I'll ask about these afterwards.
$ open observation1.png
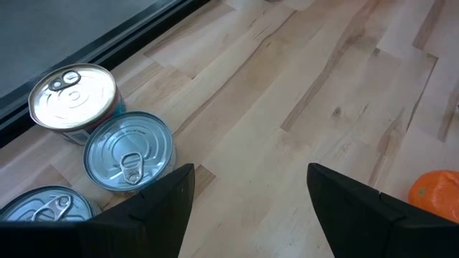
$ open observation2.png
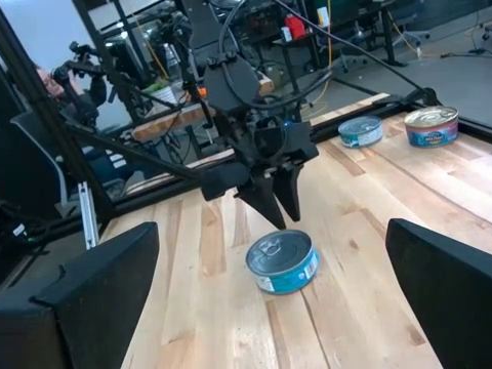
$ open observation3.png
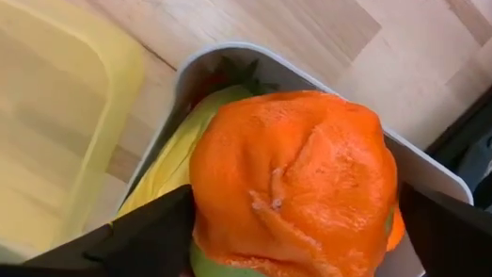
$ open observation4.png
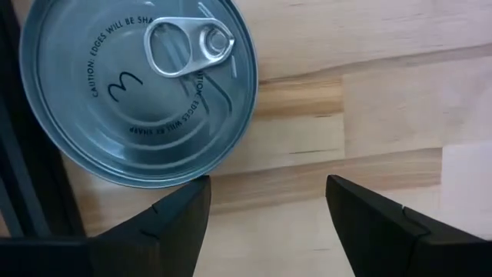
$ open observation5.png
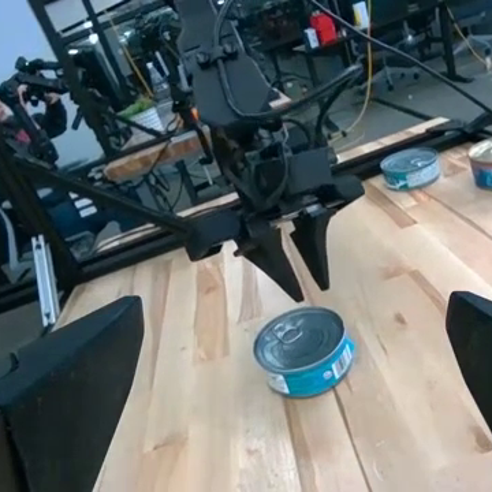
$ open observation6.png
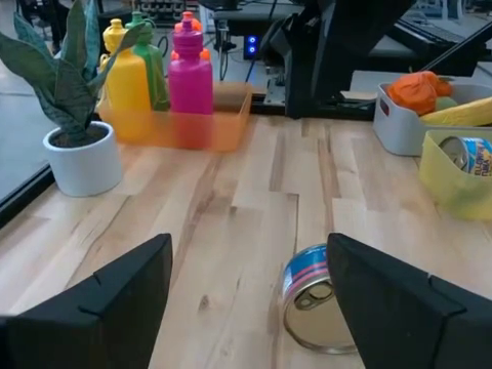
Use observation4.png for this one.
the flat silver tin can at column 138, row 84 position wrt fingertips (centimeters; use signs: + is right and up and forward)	(-5.1, +4.3, -0.3)
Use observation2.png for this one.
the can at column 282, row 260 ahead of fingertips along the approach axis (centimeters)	24.4
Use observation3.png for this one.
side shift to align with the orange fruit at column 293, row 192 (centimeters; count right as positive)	-0.6
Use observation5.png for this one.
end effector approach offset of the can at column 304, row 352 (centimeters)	23.3
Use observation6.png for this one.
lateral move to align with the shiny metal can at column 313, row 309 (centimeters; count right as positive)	+5.9
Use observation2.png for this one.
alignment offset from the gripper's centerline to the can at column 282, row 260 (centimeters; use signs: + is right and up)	(+2.7, -17.0)
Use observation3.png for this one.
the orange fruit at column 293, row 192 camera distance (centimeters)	8.4
